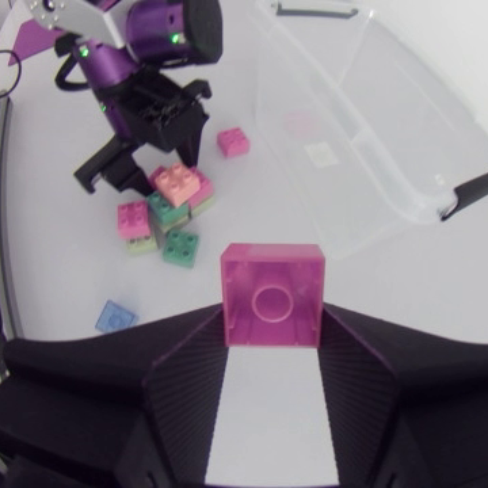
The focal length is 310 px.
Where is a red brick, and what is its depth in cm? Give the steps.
Pixel: (274, 294)
Opposite edges: (222, 294), (321, 296)
Size in pixels = √((321 - 222)² + (296 - 294)²) = 99 px
Real size ≈ 3.1 cm
Depth = focal length · real size / size in pixels = 310 · 3.1 / 99 = 9.7 cm
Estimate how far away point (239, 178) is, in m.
0.369
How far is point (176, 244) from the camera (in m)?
0.298
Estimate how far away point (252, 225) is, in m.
0.346
